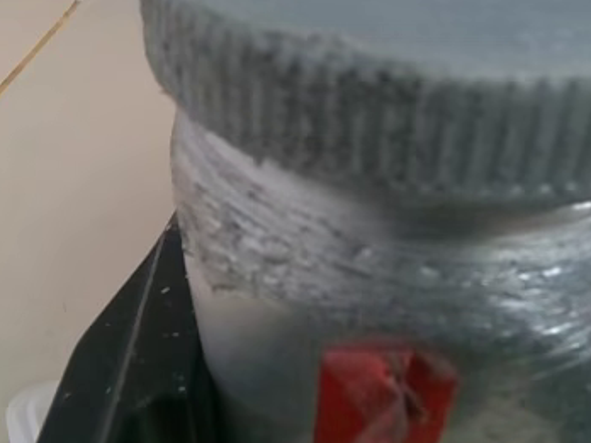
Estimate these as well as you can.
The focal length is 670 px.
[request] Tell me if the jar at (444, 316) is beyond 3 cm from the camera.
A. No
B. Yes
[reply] B. Yes
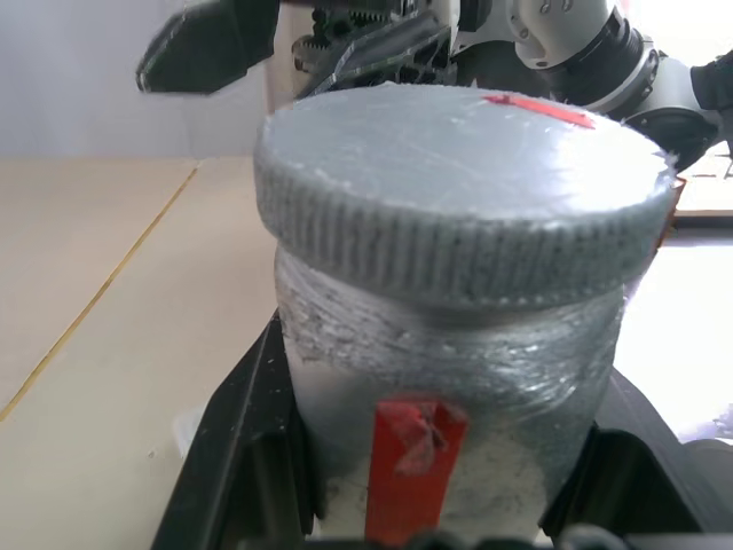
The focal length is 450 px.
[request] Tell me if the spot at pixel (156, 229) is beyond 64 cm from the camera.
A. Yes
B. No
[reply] B. No
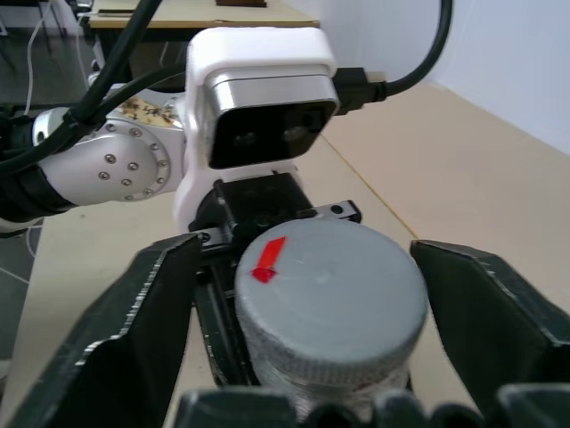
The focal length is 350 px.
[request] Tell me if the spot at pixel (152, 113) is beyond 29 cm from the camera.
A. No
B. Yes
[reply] A. No
